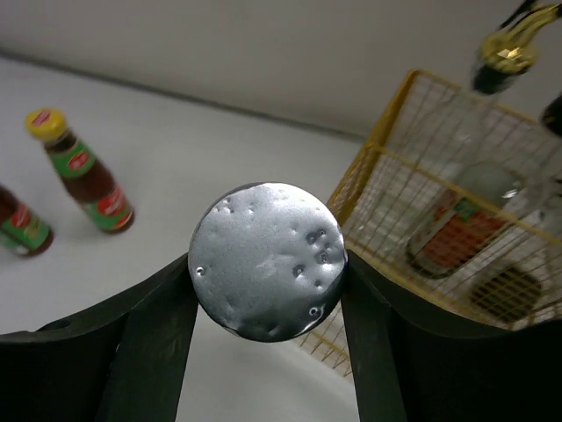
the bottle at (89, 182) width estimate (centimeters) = 4
